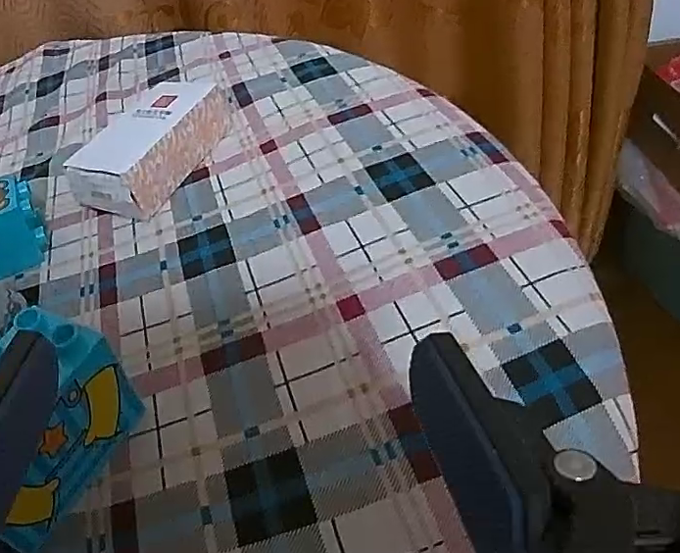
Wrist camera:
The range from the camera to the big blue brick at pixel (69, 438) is 0.150 m.
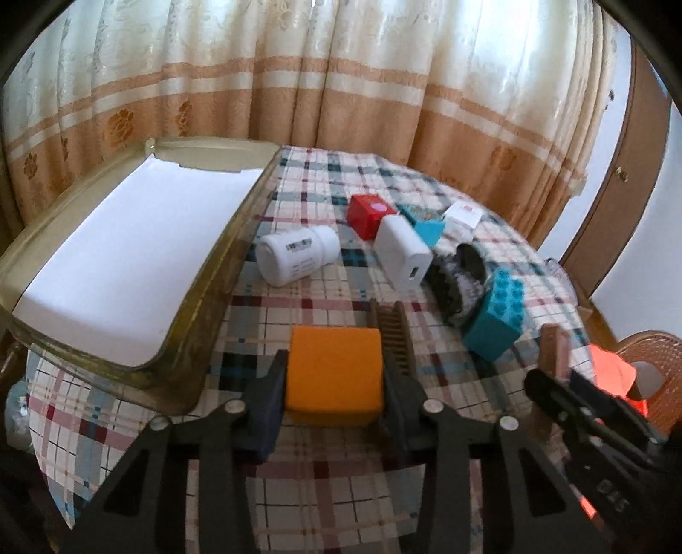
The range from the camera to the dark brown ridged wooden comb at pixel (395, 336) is 0.153 m.
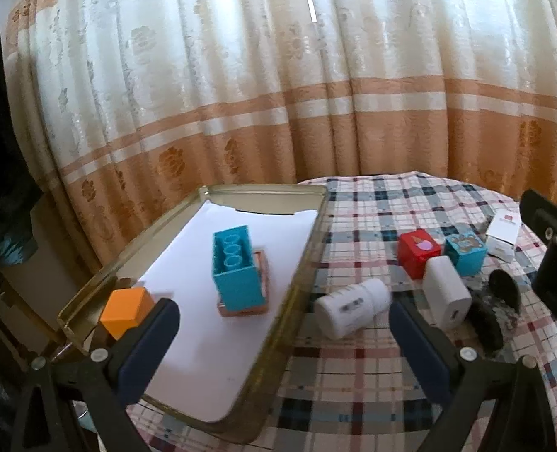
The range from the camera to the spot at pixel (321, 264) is 0.269 m.
